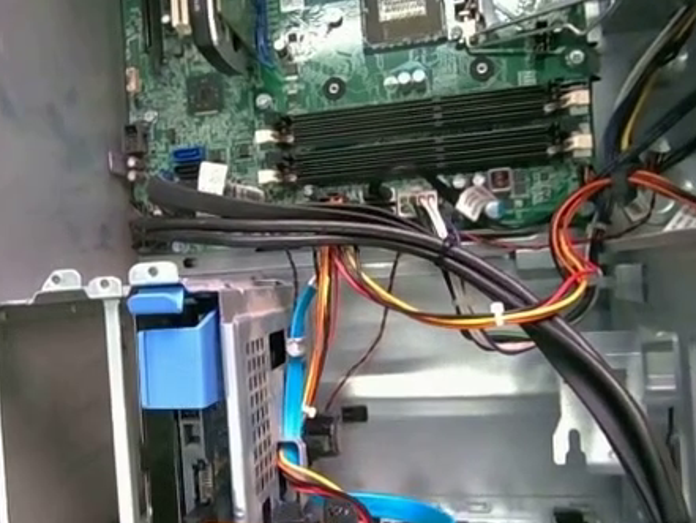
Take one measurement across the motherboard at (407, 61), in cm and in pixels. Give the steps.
True size: about 24.7 cm
Opposite edges: (127, 61), (594, 61)
Apparent size = 594 - 127 = 467 px
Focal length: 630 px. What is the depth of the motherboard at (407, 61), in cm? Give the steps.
Depth = focal length * true size / apparent size = 630 * 24.7 / 467 = 33.3 cm
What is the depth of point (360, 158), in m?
0.321
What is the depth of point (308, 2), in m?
0.333
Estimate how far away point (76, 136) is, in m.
0.313
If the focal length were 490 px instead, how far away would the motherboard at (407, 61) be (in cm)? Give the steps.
Depth = focal length * true size / apparent size = 490 * 24.7 / 467 = 25.9 cm
